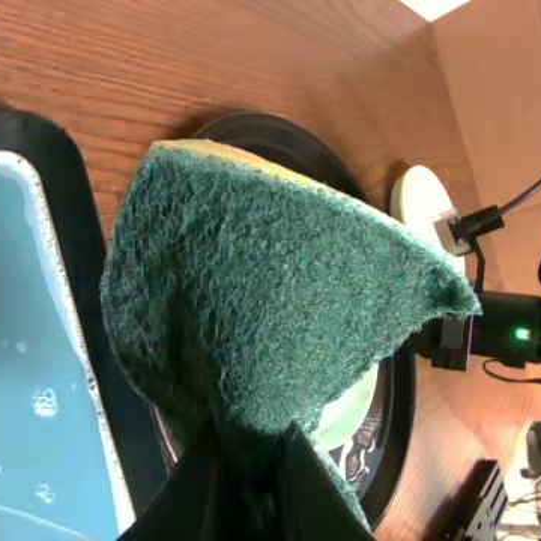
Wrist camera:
| range to the sponge | 8.5 centimetres. |
| the sponge width across | 5.6 centimetres. |
